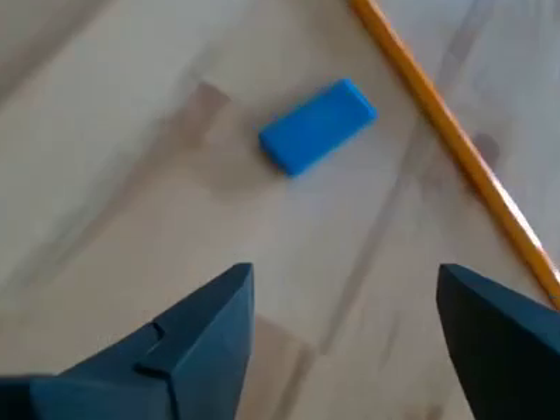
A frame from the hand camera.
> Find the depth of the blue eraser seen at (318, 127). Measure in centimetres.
16 centimetres
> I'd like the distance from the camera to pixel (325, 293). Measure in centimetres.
15 centimetres
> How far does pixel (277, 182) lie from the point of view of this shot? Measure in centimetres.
16 centimetres
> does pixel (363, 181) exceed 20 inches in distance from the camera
No
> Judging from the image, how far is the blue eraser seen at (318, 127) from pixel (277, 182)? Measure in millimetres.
26 millimetres
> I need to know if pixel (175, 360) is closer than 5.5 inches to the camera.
Yes
